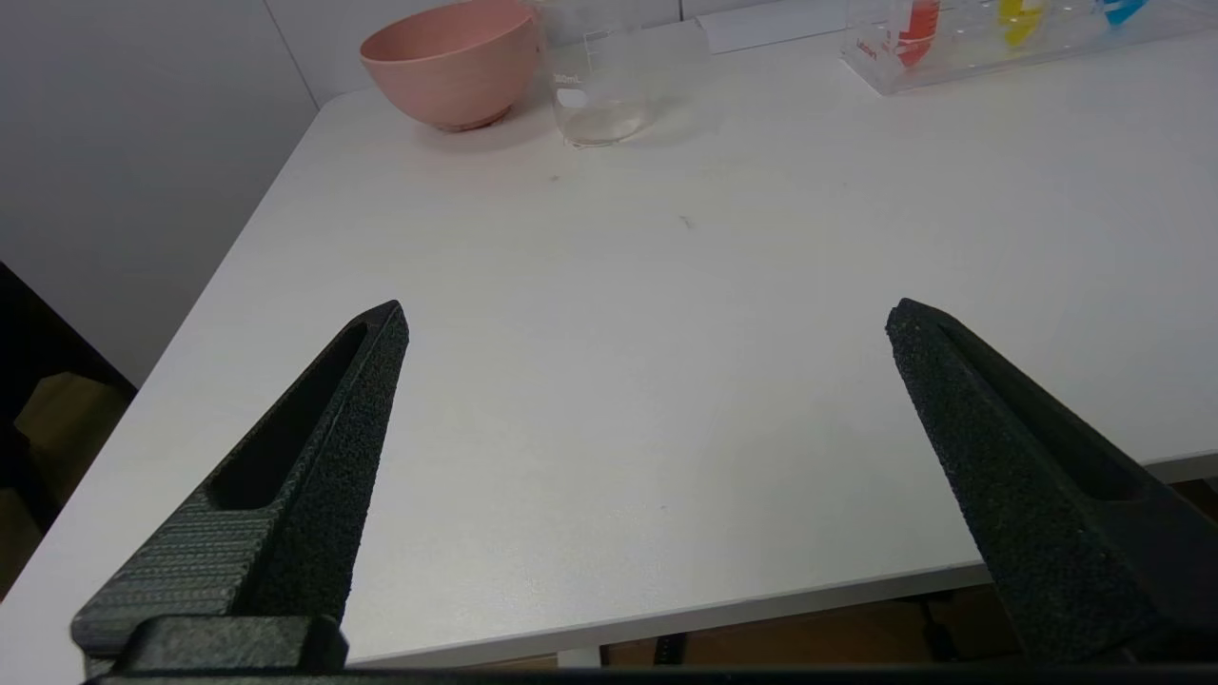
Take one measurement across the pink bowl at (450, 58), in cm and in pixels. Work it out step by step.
Physical span ≈ 12.7 cm
Edges: (380, 87), (537, 47)
Span in pixels = √((537 - 380)² + (87 - 47)²) = 162 px
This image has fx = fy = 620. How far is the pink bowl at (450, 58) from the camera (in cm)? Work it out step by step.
Distance from the camera = focal length · physical span / span in pixels = 620 · 12.7 / 162 = 48.6 cm
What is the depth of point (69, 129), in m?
0.631
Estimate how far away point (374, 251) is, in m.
0.404
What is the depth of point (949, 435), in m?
0.098
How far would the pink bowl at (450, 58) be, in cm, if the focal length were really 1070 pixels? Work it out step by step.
Distance from the camera = focal length · physical span / span in pixels = 1070 · 12.7 / 162 = 83.9 cm
